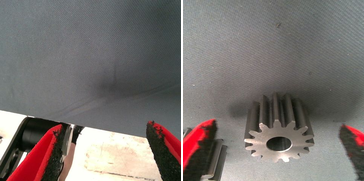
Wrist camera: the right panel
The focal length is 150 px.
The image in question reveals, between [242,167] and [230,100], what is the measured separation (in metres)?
0.097

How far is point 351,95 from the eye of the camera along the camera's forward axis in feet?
0.340

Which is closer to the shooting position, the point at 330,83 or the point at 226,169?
the point at 330,83

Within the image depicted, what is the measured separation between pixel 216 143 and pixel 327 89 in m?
0.099

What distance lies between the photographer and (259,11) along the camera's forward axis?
0.230 ft

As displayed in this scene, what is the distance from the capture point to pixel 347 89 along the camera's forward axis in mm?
100

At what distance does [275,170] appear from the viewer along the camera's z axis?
6.47 inches

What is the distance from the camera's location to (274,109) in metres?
0.084

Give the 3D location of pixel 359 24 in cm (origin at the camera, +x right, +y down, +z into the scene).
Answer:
(4.4, -3.4, 7.7)

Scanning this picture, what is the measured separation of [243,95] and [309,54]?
0.159 ft

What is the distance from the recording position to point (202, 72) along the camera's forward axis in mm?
86

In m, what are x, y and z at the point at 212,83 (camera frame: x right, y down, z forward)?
(-0.038, -0.004, 0.091)

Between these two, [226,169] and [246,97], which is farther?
[226,169]

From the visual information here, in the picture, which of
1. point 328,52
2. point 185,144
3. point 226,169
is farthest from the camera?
point 226,169

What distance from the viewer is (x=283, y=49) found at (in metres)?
0.082

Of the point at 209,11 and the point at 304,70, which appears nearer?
the point at 209,11

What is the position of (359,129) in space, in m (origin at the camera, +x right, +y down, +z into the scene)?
(0.073, 0.033, 0.127)

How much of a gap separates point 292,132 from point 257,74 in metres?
0.039

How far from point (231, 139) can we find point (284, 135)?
0.063 metres

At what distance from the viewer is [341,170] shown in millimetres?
169

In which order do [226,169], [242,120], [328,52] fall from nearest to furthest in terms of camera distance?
1. [328,52]
2. [242,120]
3. [226,169]

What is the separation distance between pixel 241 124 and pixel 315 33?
8.3 centimetres

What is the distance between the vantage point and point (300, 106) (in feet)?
0.312
